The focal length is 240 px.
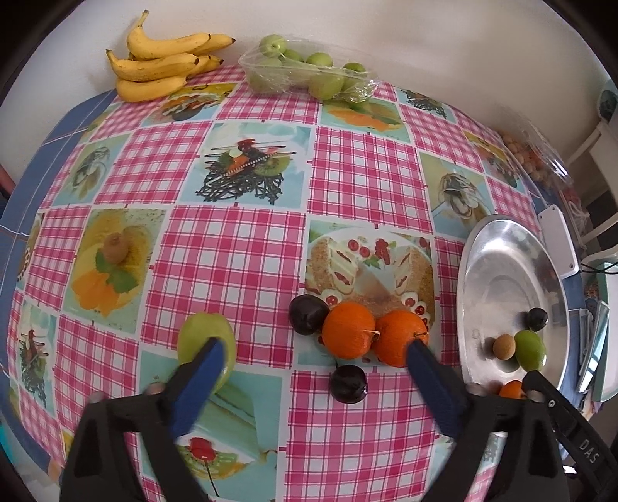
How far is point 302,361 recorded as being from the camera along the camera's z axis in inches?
6.13

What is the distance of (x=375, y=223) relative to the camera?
0.648 feet

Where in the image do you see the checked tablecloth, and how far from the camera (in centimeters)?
(232, 263), 17.2 centimeters

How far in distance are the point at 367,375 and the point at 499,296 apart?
168 mm

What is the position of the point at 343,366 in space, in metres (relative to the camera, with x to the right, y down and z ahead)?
(0.020, 0.063, 0.148)

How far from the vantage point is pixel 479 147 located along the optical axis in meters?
0.28

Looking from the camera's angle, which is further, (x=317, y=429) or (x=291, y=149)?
(x=291, y=149)

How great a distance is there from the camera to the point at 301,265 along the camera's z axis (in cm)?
17.8

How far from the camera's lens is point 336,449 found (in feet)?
0.44

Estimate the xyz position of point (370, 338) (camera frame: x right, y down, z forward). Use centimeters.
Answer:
(3.5, 4.0, 13.7)

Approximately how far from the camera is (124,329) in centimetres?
14.2

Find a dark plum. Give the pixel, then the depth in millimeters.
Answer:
(308, 314), 150 millimeters

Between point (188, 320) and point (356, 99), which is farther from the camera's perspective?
point (356, 99)

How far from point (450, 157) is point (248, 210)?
0.854ft

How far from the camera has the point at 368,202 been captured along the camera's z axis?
20.6 centimetres

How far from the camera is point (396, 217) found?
204 millimetres

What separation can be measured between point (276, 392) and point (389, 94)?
423 millimetres

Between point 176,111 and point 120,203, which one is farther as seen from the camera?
point 176,111

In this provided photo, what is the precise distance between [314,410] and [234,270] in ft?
0.38
